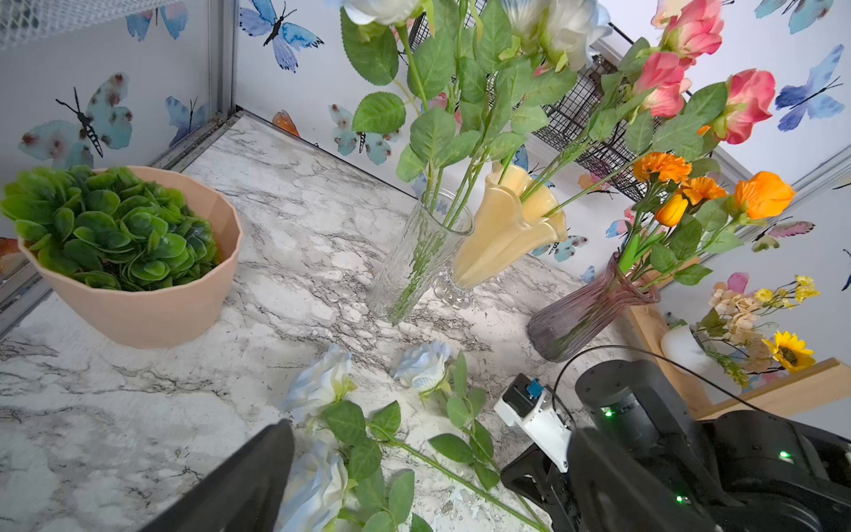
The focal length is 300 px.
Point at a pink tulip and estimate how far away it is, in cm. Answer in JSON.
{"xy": [663, 72], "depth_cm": 37.0}
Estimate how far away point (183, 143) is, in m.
0.494
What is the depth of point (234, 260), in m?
0.284
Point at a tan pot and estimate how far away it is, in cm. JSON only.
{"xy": [158, 318], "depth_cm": 25.7}
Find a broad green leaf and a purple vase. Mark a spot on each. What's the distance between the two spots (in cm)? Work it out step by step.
Broad green leaf: pixel (379, 115), depth ≈ 26.9 cm
Purple vase: pixel (563, 327), depth ≈ 53.0 cm
Difference across the image ≈ 36.1 cm
Depth difference = 53.0 - 26.9 = 26.1 cm
Straight-line distance = √(difference across the image² + depth difference²) = √(36.1² + 26.1²) = 44.5 cm
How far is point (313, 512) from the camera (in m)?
0.242
